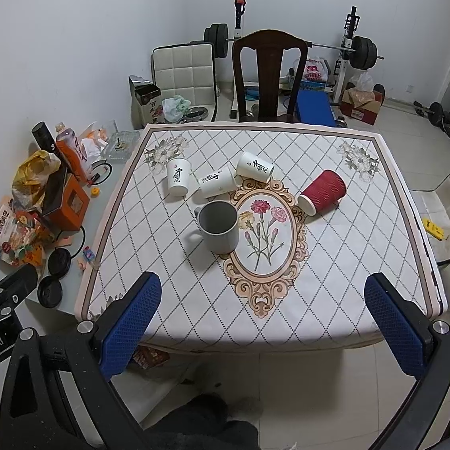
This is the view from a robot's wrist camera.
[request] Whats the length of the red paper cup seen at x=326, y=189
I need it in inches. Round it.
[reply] 5 inches
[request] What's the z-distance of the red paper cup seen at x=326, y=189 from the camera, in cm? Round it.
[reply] 59 centimetres
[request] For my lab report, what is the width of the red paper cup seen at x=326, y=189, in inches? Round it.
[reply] 3 inches
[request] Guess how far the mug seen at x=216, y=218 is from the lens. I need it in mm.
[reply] 528 millimetres
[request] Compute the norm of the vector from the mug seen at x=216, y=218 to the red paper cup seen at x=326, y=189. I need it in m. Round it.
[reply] 0.28 metres
